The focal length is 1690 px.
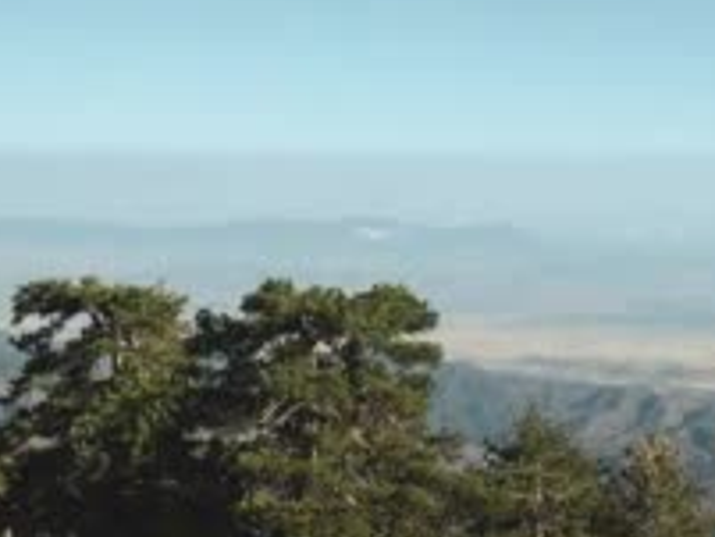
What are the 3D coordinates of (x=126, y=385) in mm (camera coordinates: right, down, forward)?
(-4884, 2483, 35383)

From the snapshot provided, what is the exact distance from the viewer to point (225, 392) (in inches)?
1184

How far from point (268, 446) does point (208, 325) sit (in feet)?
11.1

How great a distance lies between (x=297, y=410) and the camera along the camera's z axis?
1173 inches

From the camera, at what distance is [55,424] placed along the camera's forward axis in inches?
1533

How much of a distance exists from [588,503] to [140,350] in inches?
458

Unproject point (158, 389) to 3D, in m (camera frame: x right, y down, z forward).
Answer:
(-3.82, 2.32, 32.16)

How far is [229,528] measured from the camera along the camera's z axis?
94.3ft

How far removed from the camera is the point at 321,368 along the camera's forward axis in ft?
102

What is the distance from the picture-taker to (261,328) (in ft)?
101

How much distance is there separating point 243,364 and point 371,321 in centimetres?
272

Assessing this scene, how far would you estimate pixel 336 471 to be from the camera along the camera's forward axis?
28.1 m

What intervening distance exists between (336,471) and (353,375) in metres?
3.74

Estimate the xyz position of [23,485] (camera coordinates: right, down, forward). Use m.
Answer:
(-7.29, 4.73, 36.43)

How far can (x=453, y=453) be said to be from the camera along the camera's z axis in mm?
32710

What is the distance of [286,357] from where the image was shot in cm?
3081
